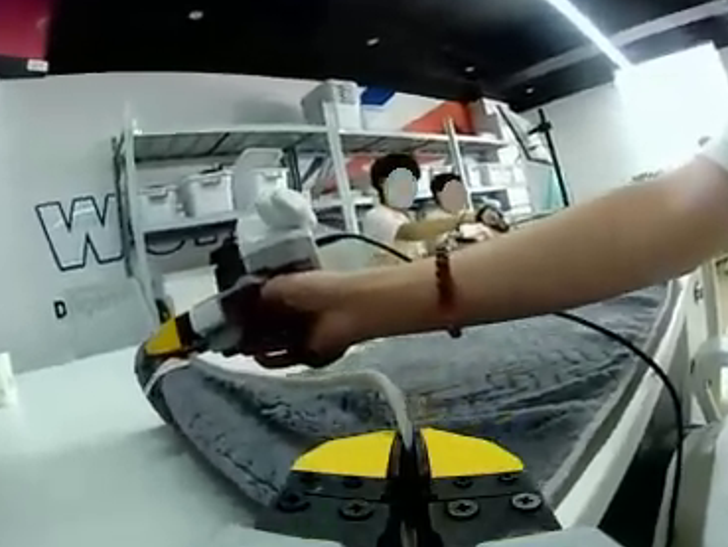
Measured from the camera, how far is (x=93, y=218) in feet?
7.748

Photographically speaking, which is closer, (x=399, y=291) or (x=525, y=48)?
(x=399, y=291)

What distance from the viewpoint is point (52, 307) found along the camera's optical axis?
211.1 centimetres

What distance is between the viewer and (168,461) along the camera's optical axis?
26.9cm

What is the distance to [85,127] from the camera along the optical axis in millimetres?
2318

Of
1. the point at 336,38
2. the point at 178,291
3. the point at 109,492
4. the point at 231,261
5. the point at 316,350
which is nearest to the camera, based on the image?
the point at 109,492

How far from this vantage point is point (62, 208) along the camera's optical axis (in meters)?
2.203

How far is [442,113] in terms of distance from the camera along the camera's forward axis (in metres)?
4.783

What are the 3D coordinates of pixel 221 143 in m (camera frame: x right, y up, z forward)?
(-0.988, 0.871, 2.645)

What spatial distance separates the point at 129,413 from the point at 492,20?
13.753 feet

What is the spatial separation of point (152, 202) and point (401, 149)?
2407mm

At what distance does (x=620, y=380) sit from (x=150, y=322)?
7.042 ft

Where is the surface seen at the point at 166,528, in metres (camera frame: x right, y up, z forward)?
(-0.110, -0.138, 0.177)

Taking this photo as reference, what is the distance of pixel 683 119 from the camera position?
13.596 feet

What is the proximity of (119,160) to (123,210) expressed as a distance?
0.349m

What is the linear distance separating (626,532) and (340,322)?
31.0cm

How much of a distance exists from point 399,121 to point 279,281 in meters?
4.306

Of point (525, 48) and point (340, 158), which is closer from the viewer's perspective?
point (340, 158)

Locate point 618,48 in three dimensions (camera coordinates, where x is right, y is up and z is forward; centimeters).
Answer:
(315.2, 280.7, 395.2)

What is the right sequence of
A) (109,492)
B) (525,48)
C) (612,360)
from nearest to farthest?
(109,492)
(612,360)
(525,48)

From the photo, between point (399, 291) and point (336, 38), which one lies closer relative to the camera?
point (399, 291)

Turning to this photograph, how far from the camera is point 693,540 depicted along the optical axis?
7.49 inches

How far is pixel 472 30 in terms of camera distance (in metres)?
3.473
